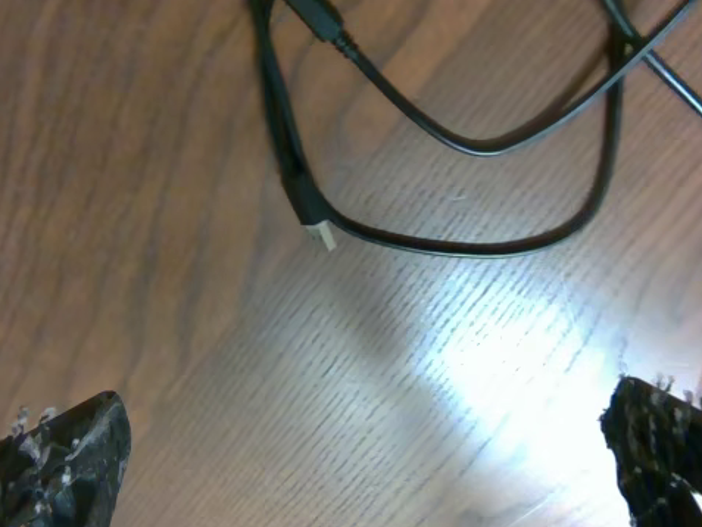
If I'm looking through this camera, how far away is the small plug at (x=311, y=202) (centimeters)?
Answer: Close to 20 centimeters.
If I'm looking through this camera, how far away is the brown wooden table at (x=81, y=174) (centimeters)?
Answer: Close to 19 centimeters.
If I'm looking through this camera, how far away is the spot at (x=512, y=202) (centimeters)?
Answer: Close to 21 centimeters.
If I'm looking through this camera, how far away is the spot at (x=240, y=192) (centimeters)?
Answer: Close to 20 centimeters.
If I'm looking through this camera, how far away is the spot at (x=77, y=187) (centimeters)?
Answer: Close to 19 centimeters.
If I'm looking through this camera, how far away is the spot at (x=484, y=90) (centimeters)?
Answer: Close to 19 centimeters.
